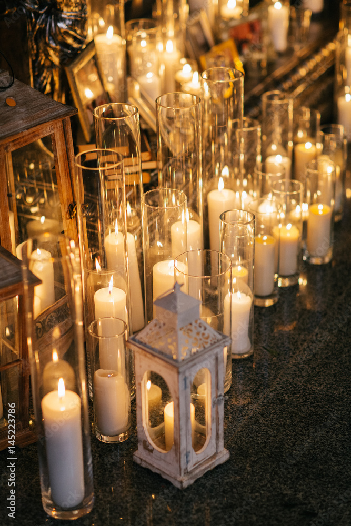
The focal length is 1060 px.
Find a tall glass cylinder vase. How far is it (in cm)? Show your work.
Position in the image: (58, 376)
Endpoints: (49, 235), (68, 517)
Size in the image = √((68 - 49)² + (517 - 235)²) = 283 px
Actual size ≈ 47.4 cm
Distance from the camera = focal length × actual size / size in the image = 1060 × 47.4 / 283 = 177.5 cm
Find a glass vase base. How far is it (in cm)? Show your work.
Position in the image: (68, 512)
Endpoints: (44, 510), (92, 507)
Size in the image = √((92 - 44)² + (510 - 507)²) = 48 px
Actual size ≈ 8.2 cm
Distance from the camera = focal length × actual size / size in the image = 1060 × 8.2 / 48 = 181.1 cm
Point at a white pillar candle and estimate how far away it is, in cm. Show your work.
Position in the image: (63, 446)
Endpoints: (60, 378), (69, 507)
Size in the image = √((69 - 60)² + (507 - 378)²) = 129 px
Actual size ≈ 21.6 cm
Distance from the camera = focal length × actual size / size in the image = 1060 × 21.6 / 129 = 177.5 cm
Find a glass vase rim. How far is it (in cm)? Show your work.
Position in the image: (210, 253)
Endpoints: (174, 262), (231, 263)
Size in the image = √((231 - 174)² + (263 - 262)²) = 57 px
Actual size ≈ 11.0 cm
Distance from the camera = focal length × actual size / size in the image = 1060 × 11.0 / 57 = 204.6 cm
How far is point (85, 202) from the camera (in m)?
1.927
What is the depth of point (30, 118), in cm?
196.4
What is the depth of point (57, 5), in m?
2.347
